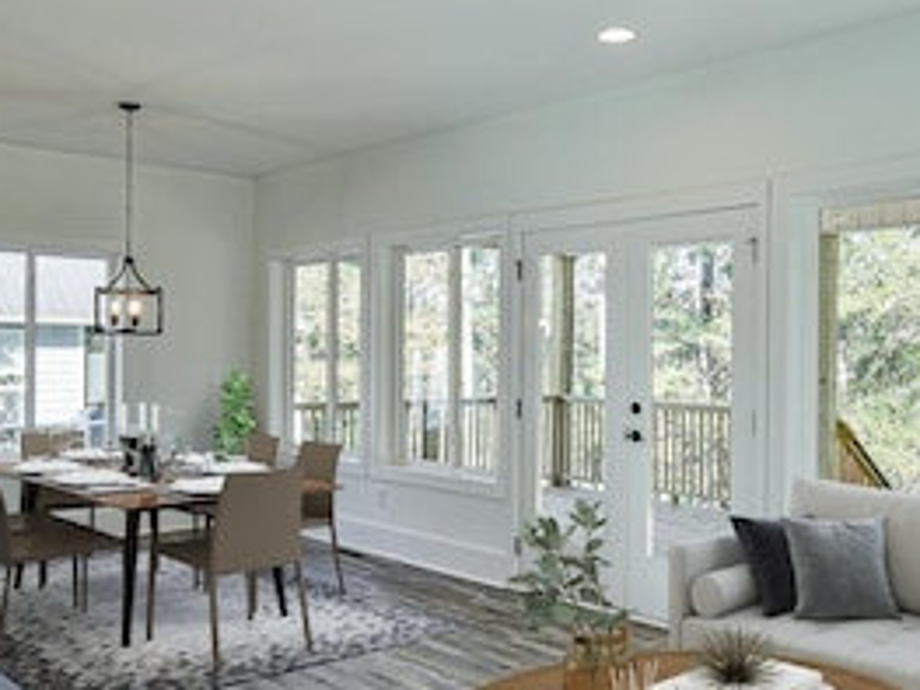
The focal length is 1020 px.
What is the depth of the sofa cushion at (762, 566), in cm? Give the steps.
Opposite edges: (751, 516), (781, 616)
Physical size ≈ 38.3 cm
Size in pixels = √((781 - 751)² + (616 - 516)²) = 104 px
Depth = focal length · physical size / size in pixels = 1020 · 38.3 / 104 = 375.6 cm
